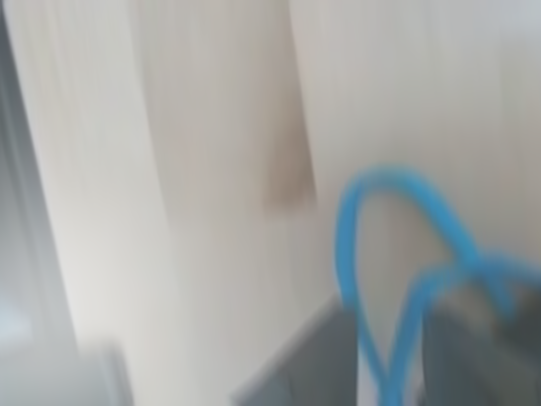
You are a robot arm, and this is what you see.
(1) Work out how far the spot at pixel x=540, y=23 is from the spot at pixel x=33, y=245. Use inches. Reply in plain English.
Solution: About 6.3 inches.
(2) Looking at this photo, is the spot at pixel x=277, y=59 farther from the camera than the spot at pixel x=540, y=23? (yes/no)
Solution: Yes.
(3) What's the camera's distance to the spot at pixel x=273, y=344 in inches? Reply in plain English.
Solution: I'd estimate 5.7 inches.
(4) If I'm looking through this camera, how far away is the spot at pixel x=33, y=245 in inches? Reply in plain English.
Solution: The camera is 7.2 inches from the spot at pixel x=33, y=245.
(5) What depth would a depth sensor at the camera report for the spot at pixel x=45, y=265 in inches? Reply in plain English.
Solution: 7.2 inches or so.
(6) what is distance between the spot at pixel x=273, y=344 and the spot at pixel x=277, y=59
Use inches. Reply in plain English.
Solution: 2.9 inches or so.
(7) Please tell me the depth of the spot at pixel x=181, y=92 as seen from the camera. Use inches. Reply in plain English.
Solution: Close to 5.8 inches.
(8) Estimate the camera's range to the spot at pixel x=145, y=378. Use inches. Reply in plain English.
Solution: Approximately 6.7 inches.
